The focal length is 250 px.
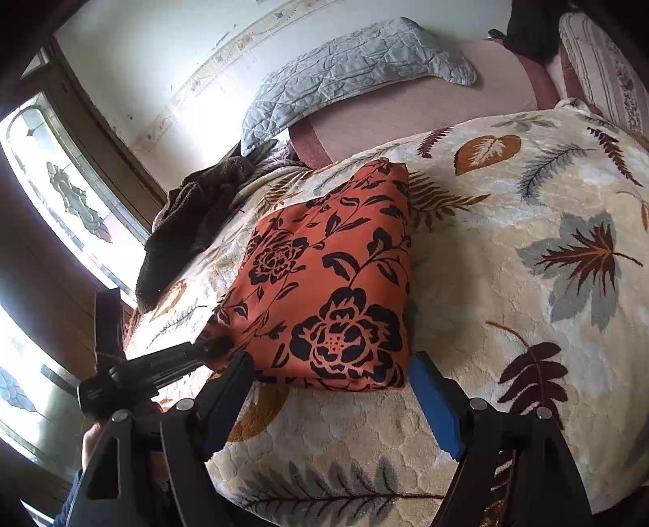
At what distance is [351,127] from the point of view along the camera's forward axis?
1.766ft

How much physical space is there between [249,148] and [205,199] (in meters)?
0.194

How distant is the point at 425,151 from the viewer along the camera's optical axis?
0.386 metres

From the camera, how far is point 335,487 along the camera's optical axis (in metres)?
0.137

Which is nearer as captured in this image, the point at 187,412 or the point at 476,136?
the point at 187,412

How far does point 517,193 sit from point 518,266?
0.426ft

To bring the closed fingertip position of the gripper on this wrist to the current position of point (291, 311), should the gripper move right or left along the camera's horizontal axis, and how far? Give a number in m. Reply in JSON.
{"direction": "left", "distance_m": 0.032}

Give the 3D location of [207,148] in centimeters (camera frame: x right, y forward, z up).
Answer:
(-55.3, 91.3, 62.7)

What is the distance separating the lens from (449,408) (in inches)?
2.81

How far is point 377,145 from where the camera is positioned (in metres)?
0.555

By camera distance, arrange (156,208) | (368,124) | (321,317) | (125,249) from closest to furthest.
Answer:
(321,317) < (368,124) < (125,249) < (156,208)

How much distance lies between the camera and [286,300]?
21.6 cm

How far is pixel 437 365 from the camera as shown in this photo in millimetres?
162

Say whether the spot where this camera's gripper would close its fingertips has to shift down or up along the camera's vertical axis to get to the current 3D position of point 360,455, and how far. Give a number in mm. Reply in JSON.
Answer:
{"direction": "down", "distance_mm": 83}

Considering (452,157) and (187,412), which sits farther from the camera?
(452,157)

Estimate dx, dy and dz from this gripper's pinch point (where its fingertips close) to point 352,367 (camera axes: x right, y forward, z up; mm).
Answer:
(14, 19, -14)

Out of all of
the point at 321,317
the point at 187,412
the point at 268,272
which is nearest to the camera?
the point at 187,412

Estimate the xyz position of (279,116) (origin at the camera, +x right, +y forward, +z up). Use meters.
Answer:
(-0.121, 0.502, 0.417)

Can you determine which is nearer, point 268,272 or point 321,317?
point 321,317

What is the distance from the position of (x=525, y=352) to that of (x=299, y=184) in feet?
1.856

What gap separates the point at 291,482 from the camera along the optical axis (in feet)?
0.499

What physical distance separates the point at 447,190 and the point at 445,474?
0.315 metres

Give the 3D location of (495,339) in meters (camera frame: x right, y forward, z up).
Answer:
(0.121, 0.149, -0.040)

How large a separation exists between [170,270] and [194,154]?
28.16 inches

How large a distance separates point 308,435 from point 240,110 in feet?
3.512

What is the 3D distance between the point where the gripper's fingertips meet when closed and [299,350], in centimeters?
5.2

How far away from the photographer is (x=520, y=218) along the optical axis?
0.203 m
